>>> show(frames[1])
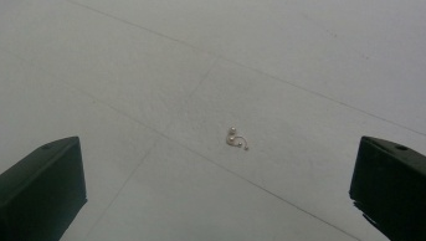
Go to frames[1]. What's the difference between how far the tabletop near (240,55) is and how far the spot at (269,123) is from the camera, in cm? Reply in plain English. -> 3.7 centimeters behind.
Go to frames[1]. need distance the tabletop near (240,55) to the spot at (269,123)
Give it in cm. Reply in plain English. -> Somewhere around 7.4 centimeters.
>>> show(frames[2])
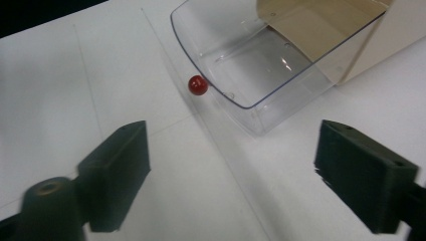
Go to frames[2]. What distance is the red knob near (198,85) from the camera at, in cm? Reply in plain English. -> Maybe 18.1 centimeters.
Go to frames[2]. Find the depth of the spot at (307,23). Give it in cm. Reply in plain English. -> That's 22.4 centimeters.
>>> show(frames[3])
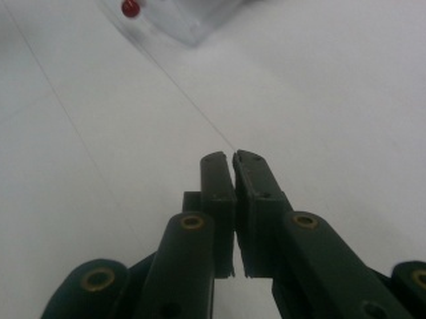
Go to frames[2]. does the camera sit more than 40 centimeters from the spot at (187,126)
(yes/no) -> No.
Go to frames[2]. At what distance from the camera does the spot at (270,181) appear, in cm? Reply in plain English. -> 16.5 centimeters.
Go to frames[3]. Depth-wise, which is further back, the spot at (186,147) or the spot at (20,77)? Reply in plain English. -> Looks like the spot at (20,77).
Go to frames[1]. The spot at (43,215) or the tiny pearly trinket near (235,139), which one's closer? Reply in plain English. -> I'd say the spot at (43,215).
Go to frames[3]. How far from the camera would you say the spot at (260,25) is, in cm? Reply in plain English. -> The depth is 26.7 centimeters.
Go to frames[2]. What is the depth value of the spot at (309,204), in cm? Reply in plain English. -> Maybe 15.4 centimeters.
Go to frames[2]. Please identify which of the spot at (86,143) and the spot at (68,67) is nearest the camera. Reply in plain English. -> I'd say the spot at (86,143).
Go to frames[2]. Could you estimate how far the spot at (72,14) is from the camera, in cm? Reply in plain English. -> It's about 31.3 centimeters away.
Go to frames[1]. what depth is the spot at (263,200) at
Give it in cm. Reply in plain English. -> Approximately 18.2 centimeters.
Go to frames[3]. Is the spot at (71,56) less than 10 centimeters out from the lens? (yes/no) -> No.
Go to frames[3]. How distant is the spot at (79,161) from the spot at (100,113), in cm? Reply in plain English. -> Somewhere around 4.6 centimeters.
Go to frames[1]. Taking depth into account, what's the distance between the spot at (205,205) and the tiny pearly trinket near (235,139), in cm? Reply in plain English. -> About 5.4 centimeters, straight-line.
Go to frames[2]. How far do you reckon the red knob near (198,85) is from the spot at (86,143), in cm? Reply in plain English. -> approx 11.9 centimeters
